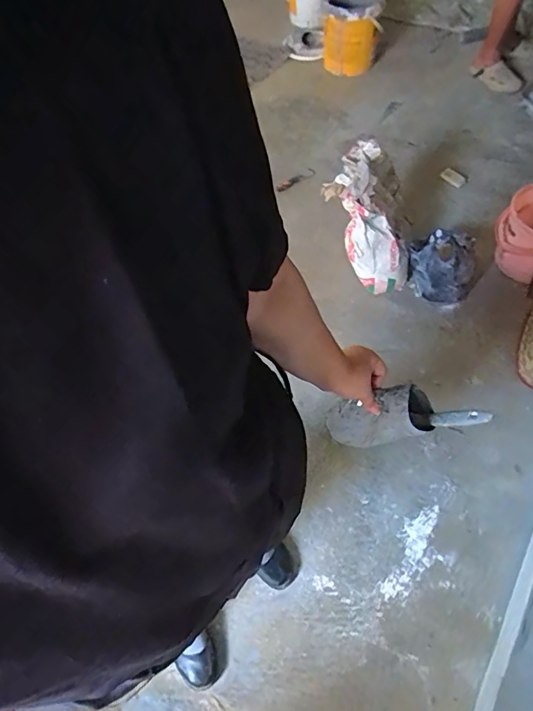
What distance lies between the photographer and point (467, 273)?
1607 millimetres

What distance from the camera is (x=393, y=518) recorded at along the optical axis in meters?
1.329

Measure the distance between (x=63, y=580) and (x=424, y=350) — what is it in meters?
1.581

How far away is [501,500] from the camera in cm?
130.4

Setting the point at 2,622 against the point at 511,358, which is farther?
the point at 511,358

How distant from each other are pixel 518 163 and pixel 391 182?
2.676 feet

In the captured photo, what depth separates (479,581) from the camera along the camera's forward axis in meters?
1.211

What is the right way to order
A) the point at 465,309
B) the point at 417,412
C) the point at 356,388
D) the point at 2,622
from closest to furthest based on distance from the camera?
1. the point at 2,622
2. the point at 356,388
3. the point at 417,412
4. the point at 465,309

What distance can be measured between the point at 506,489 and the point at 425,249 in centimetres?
83.9

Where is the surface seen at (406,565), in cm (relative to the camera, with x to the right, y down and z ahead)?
(38.2, 57.2, 126.7)

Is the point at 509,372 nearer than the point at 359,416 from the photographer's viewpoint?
No

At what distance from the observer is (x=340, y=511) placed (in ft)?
4.428

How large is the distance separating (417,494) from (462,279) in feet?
2.503

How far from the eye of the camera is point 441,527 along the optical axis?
1.307 metres

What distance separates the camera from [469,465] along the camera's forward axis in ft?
4.512

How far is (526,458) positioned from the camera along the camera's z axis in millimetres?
1354

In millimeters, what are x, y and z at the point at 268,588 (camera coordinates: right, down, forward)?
(6, 624, 1246)

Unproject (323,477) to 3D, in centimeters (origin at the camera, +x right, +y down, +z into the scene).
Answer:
(17.3, 36.7, 140.2)

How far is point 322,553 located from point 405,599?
0.240 meters

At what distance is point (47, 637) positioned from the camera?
0.736 ft

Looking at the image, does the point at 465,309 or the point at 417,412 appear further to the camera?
the point at 465,309

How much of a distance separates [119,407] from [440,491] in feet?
4.392

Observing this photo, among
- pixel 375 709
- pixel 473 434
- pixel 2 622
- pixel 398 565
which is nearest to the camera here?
pixel 2 622
